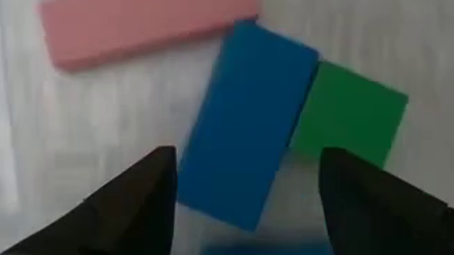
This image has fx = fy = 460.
<question>If the photo is rotated 180 degrees, on which side of the blue block located at (x=265, y=66) does the pink block located at (x=147, y=11) appear, right or left?</question>
<answer>Right</answer>
<question>Sweeping your eyes across this photo in one direction, from which side, right or left, should you start so that the blue block located at (x=265, y=66) is seen before the pink block located at (x=147, y=11)?</question>
<answer>Right</answer>
